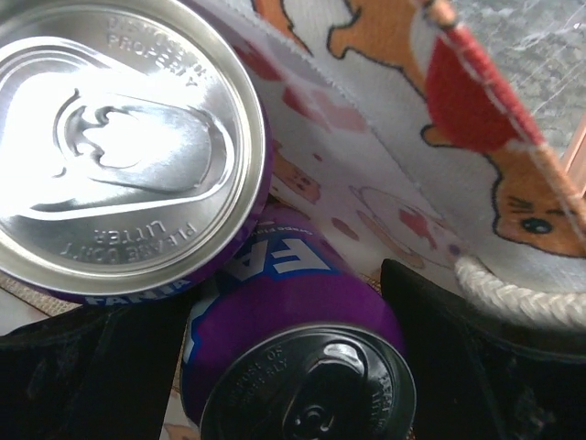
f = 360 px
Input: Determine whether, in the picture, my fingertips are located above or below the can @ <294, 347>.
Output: above
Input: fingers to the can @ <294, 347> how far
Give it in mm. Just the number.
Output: 70
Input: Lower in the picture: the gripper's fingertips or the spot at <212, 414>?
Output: the spot at <212, 414>
